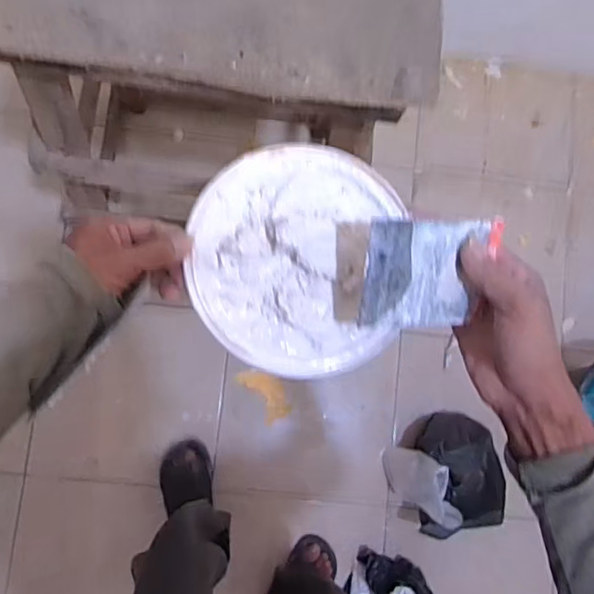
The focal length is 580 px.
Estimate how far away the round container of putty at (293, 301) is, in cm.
43.6
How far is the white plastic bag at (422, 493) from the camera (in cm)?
119.3
